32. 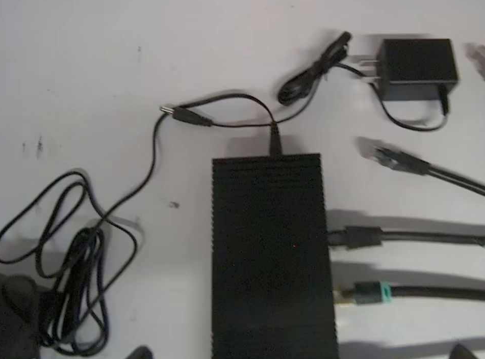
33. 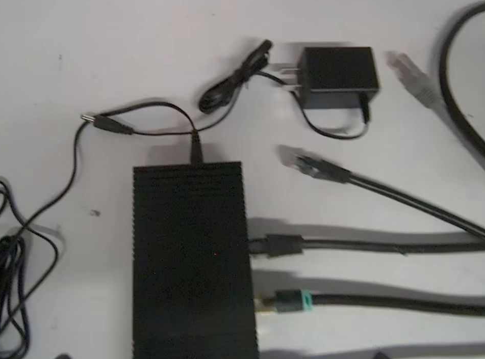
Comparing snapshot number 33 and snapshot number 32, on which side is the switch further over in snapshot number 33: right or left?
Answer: Left
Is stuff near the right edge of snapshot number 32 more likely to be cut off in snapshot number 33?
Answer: No
